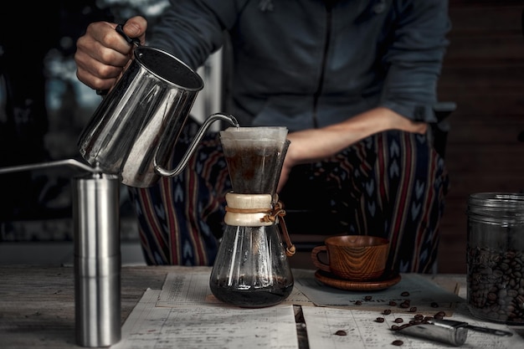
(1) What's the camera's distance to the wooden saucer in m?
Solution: Its depth is about 1.23 m.
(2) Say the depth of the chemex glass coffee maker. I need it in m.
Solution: 1.16 m.
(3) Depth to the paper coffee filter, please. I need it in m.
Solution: I'd say 1.14 m.
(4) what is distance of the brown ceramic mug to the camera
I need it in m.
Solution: That's 1.23 m.
